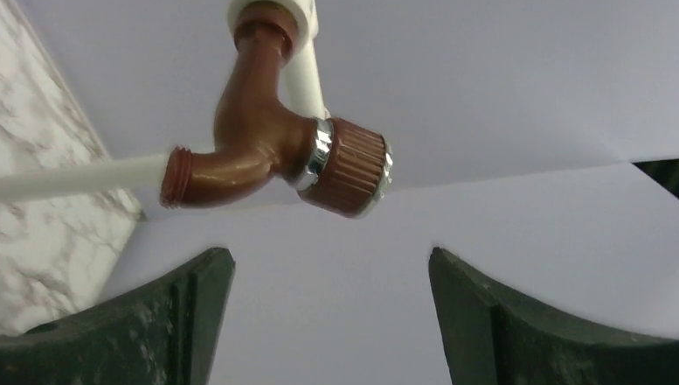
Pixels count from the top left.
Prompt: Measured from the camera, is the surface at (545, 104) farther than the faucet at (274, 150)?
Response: Yes.

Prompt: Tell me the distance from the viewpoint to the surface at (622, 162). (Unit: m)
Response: 0.708 m.

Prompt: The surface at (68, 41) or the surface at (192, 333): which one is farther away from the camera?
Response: The surface at (68, 41).

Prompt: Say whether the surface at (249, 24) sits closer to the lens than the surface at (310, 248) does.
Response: Yes.

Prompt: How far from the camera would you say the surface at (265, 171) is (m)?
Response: 0.137 m.

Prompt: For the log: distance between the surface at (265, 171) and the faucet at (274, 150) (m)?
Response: 0.009 m.

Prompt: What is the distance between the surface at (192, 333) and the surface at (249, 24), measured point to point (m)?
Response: 0.126 m.

